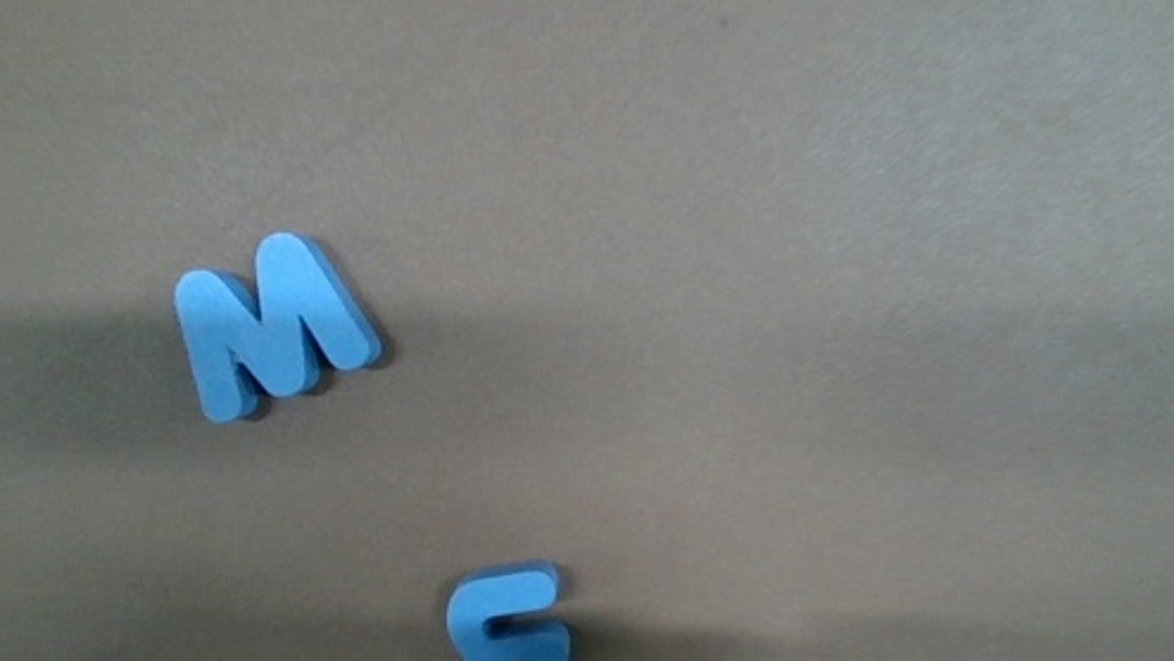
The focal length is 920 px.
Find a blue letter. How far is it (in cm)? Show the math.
Position in the image: (241, 338)
Edges: (190, 355), (345, 289)
Size in pixels = √((345 − 190)² + (355 − 289)²) = 168 px
Actual size ≈ 3.7 cm
Distance = focal length × actual size / size in pixels = 920 × 3.7 / 168 = 20.3 cm
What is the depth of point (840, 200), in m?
0.185
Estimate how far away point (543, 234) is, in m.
0.191
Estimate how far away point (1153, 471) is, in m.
0.186
